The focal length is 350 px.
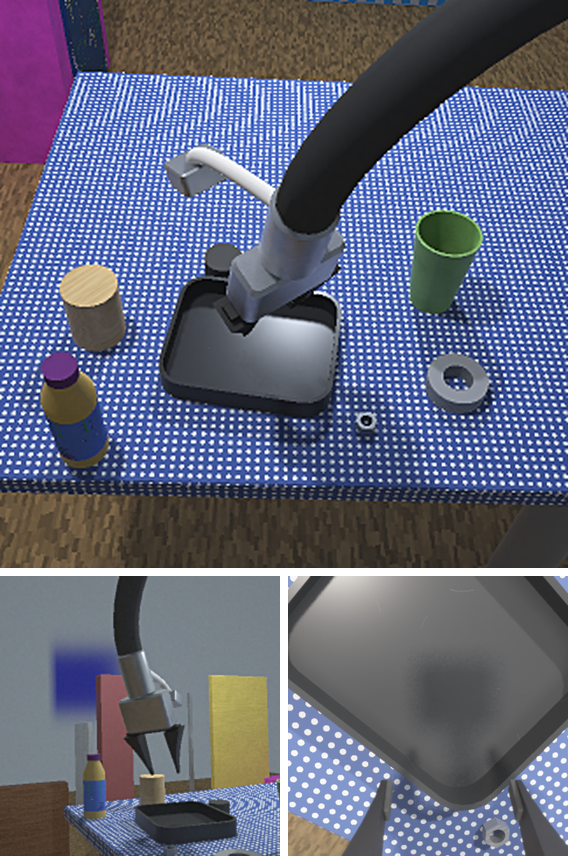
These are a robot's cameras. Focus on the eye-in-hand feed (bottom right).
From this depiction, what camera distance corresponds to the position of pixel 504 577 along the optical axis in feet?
0.73

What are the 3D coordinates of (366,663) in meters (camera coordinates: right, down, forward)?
(-0.041, -0.034, 0.228)

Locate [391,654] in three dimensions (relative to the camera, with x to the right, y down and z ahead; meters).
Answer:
(-0.024, -0.041, 0.228)

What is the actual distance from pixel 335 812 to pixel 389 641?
13.5cm

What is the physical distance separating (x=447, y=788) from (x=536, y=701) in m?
0.09

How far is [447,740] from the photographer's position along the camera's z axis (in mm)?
251

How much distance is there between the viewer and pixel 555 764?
27.1 centimetres

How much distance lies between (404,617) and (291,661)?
0.256 feet

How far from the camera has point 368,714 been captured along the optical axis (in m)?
0.24

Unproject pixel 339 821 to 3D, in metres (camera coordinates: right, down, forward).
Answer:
(-0.068, 0.081, 0.264)

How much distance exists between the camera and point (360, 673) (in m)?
0.23

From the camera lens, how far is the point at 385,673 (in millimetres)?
231

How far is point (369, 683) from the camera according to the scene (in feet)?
0.76

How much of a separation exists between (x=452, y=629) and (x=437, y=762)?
3.78 inches

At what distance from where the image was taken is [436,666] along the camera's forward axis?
234 millimetres

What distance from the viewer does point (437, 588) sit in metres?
0.22

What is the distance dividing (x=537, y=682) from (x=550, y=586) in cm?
6.8
